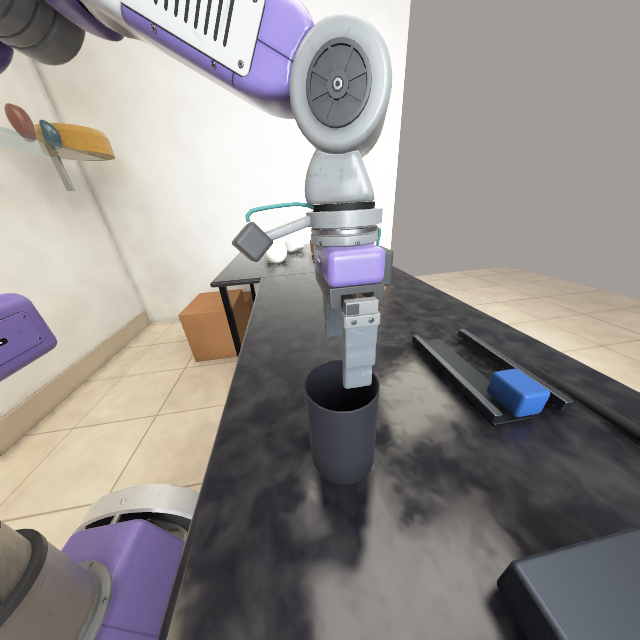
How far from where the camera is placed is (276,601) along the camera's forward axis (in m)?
0.206

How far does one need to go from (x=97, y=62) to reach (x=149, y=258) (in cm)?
138.7

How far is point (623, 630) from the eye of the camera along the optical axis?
0.154 metres

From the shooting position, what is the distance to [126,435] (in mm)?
1236

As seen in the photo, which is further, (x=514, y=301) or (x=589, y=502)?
(x=514, y=301)

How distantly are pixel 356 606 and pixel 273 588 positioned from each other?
0.078m

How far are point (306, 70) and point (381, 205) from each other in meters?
2.508

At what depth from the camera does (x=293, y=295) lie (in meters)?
0.923

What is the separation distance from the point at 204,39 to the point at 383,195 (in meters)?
2.514

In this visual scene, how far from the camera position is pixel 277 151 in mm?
2009

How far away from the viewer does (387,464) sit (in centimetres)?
30.8

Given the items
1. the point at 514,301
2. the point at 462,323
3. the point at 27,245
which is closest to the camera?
the point at 462,323

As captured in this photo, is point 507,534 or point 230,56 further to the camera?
point 507,534

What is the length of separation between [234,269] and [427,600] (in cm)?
146.0

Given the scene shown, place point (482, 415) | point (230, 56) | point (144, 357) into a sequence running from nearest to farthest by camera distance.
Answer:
1. point (230, 56)
2. point (482, 415)
3. point (144, 357)

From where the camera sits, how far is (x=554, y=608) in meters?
0.164

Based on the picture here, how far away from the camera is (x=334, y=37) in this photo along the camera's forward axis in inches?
5.33

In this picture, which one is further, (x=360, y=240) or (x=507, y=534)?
(x=507, y=534)

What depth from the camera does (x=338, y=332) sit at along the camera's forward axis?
1.052 feet

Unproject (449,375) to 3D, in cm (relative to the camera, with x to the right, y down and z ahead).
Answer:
(24.5, 10.5, 42.8)

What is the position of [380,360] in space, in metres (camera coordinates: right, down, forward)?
(0.137, 0.092, 0.512)

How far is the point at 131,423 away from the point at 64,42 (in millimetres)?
1637

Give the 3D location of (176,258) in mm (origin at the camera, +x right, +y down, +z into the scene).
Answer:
(-1439, -617, 2263)
